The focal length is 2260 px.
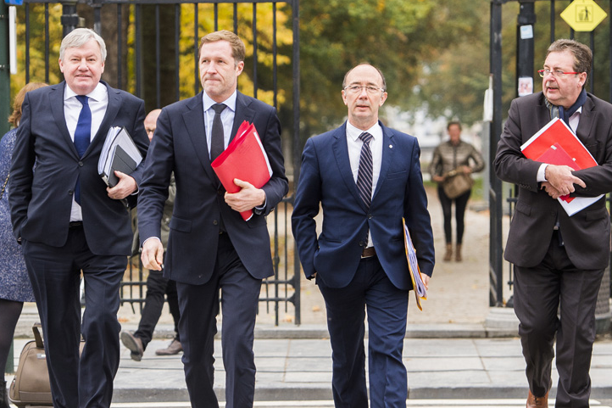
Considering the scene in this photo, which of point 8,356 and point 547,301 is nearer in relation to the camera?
point 547,301

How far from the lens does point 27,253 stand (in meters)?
11.4

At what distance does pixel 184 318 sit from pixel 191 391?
1.20 feet

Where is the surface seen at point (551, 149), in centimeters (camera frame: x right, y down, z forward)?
(129, -29, 1194)

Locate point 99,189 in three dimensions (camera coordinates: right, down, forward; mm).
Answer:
(-1033, -72, 11319)

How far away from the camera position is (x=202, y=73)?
10.6 meters

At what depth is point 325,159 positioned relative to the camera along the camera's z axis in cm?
1083

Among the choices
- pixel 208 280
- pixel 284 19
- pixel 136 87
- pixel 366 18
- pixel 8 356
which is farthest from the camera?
pixel 366 18

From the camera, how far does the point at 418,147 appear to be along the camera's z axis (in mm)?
10793

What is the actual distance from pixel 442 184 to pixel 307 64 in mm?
25814

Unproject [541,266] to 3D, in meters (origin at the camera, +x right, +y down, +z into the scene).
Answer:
(1.27, 0.34, 12.19)

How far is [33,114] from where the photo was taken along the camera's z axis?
1143 centimetres

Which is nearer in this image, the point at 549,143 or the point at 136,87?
the point at 549,143

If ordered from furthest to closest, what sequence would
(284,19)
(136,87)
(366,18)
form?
(366,18)
(284,19)
(136,87)

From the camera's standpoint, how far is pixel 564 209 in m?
12.0

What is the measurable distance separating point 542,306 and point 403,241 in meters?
1.62

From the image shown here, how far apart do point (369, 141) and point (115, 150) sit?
4.27 ft

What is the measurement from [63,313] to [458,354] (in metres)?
6.63

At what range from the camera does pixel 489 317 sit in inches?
764

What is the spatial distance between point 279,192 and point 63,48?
154 centimetres

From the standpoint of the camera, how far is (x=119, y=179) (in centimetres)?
1121

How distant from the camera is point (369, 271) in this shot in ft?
35.4

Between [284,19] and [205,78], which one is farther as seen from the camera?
[284,19]
